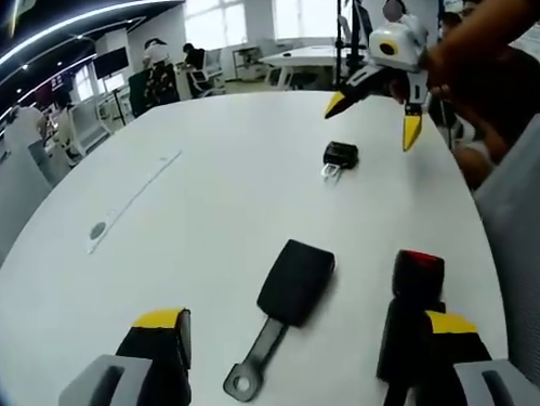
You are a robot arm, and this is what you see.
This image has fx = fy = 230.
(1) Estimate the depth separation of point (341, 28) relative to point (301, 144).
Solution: 0.80 metres
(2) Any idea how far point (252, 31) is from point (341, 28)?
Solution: 2.94 metres
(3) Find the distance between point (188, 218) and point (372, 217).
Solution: 0.25 metres
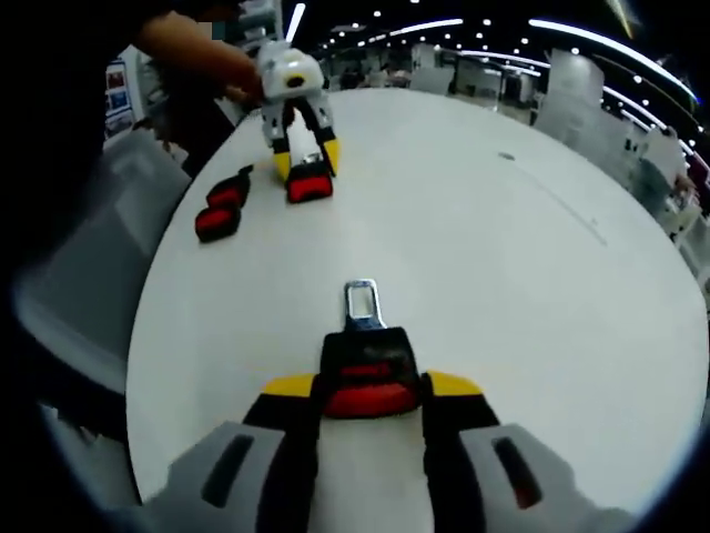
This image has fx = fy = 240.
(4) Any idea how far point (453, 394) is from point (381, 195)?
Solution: 0.22 metres
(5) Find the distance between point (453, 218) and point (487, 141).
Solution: 0.37 metres
